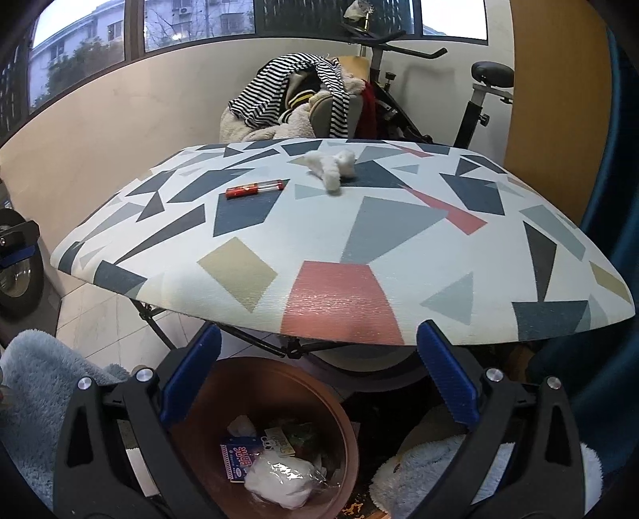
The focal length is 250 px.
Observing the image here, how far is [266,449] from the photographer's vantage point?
0.30 meters

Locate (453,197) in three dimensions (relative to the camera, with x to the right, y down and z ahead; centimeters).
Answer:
(18.5, -8.1, 30.0)

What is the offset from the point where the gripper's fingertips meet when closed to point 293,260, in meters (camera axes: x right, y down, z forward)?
(-0.024, -0.033, 0.084)

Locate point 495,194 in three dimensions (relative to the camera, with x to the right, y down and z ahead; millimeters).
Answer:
(279, -98, 311)

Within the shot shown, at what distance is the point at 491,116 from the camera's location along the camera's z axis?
83.0 cm

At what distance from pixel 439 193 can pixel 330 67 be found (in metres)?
0.82

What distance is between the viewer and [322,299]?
179 millimetres

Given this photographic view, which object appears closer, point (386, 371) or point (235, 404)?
point (235, 404)

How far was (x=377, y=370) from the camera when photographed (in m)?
0.42

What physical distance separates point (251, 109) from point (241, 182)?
2.376ft

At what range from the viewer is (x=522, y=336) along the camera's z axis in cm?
13.3

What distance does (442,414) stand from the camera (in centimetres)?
42.5

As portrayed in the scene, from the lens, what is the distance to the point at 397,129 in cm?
108.8

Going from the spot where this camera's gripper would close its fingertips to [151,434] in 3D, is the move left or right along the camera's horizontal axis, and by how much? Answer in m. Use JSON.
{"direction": "left", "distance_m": 0.045}

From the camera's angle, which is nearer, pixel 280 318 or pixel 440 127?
pixel 280 318

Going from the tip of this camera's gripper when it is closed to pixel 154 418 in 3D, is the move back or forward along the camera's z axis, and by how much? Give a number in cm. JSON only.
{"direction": "back", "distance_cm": 8.5}

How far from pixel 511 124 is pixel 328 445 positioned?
2.758 ft

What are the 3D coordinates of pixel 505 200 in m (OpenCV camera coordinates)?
(0.289, -0.087, 0.297)

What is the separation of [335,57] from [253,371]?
4.083 feet

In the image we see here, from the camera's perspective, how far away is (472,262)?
195 mm

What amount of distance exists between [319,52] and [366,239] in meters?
1.50

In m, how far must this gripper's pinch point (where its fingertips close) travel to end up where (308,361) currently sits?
0.38

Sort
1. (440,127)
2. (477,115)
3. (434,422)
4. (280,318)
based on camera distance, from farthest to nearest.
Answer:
1. (440,127)
2. (477,115)
3. (434,422)
4. (280,318)

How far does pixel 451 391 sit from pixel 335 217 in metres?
0.22

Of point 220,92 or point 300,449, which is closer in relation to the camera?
point 300,449

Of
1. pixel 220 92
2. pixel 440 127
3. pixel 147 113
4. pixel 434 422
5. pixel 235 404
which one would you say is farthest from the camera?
pixel 440 127

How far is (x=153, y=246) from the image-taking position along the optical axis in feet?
0.81
